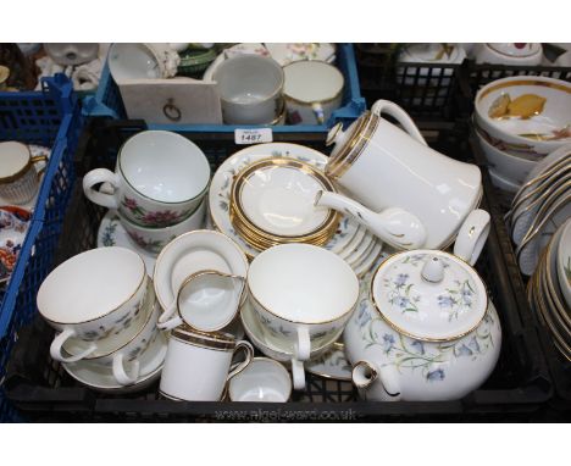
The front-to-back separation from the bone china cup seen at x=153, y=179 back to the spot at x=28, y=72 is eighteen centimetres.
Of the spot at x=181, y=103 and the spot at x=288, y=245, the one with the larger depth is the spot at x=181, y=103.
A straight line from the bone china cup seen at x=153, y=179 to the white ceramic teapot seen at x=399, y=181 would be twenty-seven centimetres long.
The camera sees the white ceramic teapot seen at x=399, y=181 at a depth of eighty centimetres.
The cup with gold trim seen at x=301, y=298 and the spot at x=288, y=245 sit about five centimetres from each other.
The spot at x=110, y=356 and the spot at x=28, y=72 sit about forty-eight centimetres from each other.
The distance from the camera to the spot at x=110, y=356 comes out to seventy-five centimetres.
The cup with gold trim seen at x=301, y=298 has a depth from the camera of eighty centimetres.
